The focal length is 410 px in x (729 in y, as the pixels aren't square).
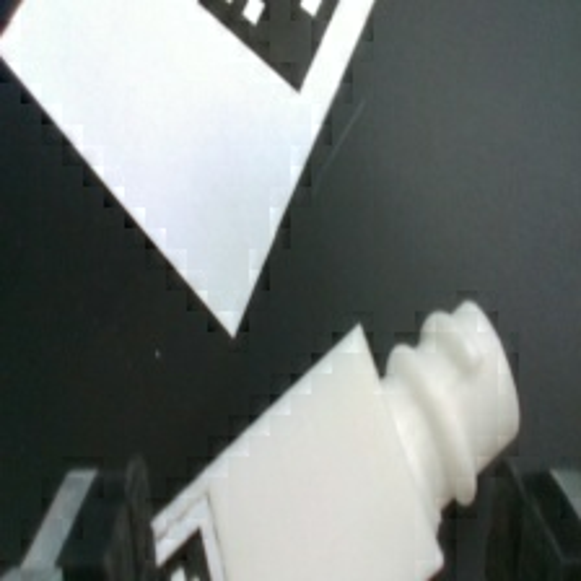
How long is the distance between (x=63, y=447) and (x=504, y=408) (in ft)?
0.407

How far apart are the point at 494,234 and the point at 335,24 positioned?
6.7 centimetres

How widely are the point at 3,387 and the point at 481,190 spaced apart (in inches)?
6.10

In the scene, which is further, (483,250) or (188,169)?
(188,169)

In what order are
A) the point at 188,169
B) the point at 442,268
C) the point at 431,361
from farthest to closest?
1. the point at 188,169
2. the point at 442,268
3. the point at 431,361

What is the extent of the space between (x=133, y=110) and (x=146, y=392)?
62mm

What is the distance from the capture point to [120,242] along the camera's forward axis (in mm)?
139

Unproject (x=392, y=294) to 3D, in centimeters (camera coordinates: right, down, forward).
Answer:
(2.9, 0.1, 12.1)

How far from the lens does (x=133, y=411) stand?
12.5 centimetres

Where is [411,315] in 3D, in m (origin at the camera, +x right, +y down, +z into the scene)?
(0.034, 0.005, 0.119)

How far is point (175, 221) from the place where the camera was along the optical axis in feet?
0.451

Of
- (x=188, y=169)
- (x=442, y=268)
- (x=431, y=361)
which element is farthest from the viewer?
(x=188, y=169)

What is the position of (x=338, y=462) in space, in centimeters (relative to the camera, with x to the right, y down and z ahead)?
(1.0, 2.3, 9.4)

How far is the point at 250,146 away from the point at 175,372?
4.9 centimetres

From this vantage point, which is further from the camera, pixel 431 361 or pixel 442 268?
pixel 442 268

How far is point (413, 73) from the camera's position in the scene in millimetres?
137

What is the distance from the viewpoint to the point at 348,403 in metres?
0.098

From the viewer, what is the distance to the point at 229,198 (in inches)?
5.37

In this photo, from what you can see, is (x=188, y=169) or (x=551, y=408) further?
(x=188, y=169)

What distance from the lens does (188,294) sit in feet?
0.429

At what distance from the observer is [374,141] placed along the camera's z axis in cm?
13.3

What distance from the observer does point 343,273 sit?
0.124 metres

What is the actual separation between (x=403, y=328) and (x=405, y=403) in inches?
0.86
